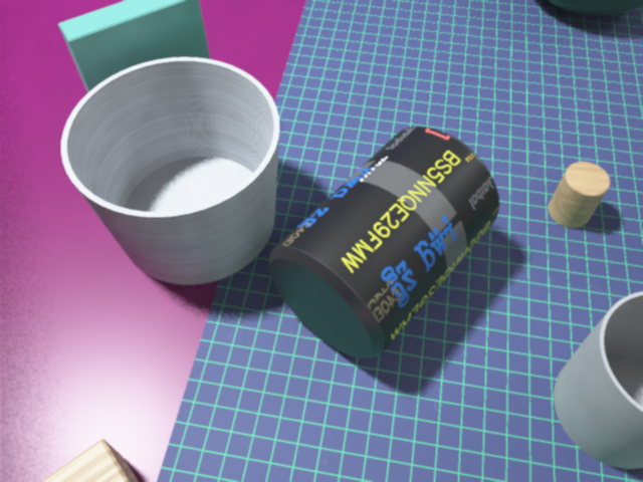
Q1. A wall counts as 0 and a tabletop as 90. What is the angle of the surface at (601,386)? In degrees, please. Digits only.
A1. 1

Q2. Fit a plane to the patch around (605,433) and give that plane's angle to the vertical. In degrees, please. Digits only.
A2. 1

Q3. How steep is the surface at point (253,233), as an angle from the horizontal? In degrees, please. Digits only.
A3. 84

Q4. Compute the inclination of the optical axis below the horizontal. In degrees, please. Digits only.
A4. 57

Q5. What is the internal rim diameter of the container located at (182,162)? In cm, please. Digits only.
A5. 10.5

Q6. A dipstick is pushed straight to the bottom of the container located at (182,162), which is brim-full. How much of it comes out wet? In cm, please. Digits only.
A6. 7.3

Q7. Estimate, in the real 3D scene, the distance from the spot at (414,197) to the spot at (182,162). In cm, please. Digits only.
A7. 17.2

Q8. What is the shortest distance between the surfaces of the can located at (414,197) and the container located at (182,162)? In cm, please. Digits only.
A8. 2.2

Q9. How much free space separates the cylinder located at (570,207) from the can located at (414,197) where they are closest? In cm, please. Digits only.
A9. 5.1

